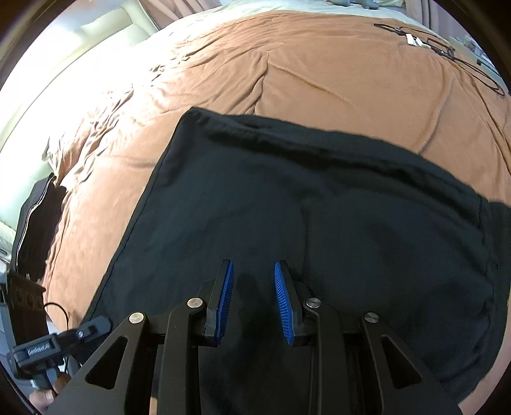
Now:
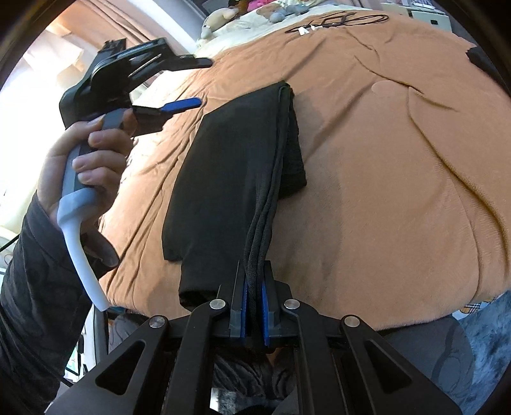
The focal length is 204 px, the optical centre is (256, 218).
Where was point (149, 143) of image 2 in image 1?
[148, 108]
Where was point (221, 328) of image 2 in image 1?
on the gripper
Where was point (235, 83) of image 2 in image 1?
[328, 65]
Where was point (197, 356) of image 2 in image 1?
on the gripper
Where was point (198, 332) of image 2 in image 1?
on the gripper
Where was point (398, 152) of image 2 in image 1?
out of view
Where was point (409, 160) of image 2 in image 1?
out of view
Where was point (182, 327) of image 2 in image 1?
on the gripper
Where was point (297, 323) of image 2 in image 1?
on the gripper
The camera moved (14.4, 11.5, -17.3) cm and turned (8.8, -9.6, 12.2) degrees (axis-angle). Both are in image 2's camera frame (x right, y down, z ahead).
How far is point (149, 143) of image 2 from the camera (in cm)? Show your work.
Match in image 1: (148, 108)
Lens distortion: too large to triangulate
Estimated depth ~ 53.1 cm
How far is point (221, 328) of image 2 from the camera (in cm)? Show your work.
Match in image 1: it moves with the camera, so can't triangulate
Estimated depth ~ 6.8 cm
